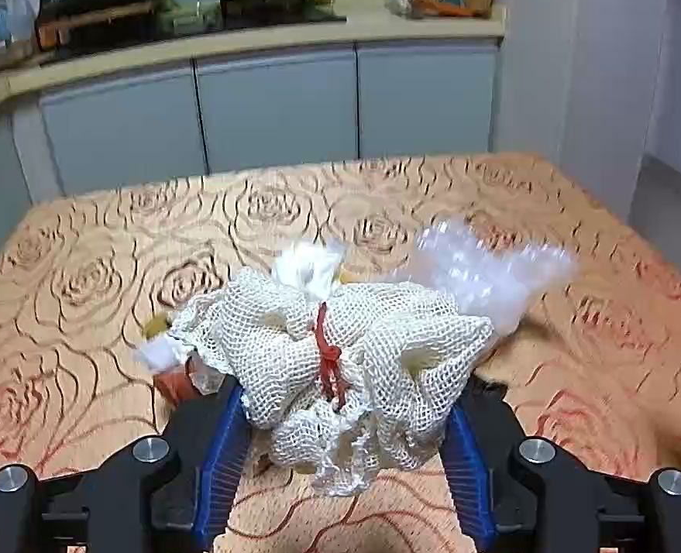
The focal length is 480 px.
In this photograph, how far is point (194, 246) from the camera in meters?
0.412

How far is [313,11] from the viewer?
1.151 meters

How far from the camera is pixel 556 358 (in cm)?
29.0

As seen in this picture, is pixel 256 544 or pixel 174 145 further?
pixel 174 145

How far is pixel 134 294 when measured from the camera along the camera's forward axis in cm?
35.8

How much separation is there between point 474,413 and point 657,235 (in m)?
1.990

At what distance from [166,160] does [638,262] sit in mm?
945

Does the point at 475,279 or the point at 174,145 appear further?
the point at 174,145

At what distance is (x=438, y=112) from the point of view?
1116mm

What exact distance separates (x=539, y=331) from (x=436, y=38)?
3.021 ft

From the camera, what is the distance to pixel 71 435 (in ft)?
0.806

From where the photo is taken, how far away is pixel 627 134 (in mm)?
977

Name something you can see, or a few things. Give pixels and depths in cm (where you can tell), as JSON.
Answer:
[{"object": "kitchen counter", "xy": [263, 40], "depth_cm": 91.6}, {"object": "white mesh bag", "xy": [348, 365]}]

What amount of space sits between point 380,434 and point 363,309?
0.094 ft

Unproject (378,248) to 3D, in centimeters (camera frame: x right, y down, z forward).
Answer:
(3.2, -2.4, 40.3)

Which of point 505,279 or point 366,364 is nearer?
point 366,364

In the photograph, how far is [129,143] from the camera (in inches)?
37.60

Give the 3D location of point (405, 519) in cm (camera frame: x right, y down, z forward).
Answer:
(3.1, 11.8, 21.0)
